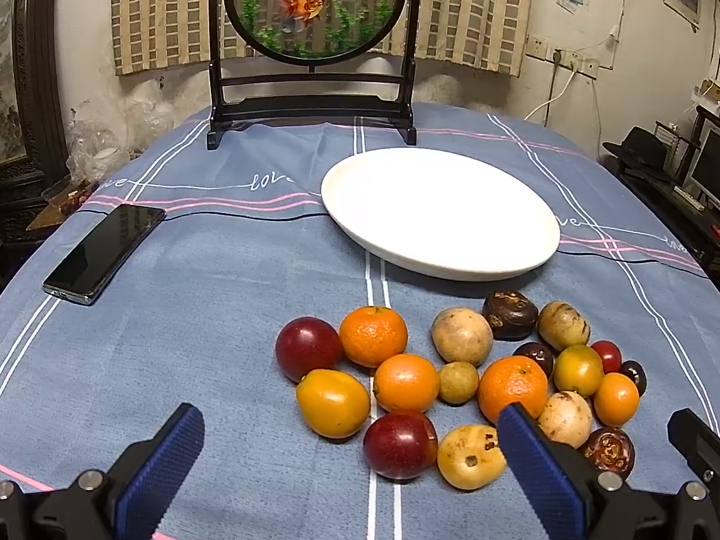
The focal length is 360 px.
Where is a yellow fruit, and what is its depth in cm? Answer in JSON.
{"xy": [332, 402], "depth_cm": 18.3}
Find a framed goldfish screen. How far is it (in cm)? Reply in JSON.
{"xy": [312, 34], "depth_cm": 48.2}
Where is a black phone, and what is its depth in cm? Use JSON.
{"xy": [104, 252], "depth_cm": 30.4}
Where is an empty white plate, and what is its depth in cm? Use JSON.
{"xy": [438, 219], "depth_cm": 36.9}
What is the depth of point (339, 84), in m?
1.09
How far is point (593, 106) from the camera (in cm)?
103.7
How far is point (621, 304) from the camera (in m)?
0.29
